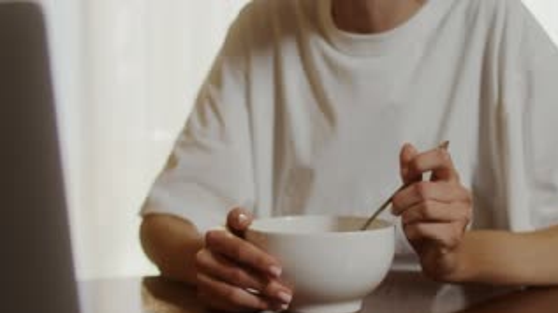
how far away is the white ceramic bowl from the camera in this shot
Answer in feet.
5.3 feet
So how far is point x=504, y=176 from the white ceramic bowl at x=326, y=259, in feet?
1.6 feet
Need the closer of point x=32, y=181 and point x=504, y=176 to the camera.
point x=32, y=181
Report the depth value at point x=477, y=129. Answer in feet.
6.8 feet
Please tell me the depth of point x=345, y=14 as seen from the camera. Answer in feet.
6.9 feet
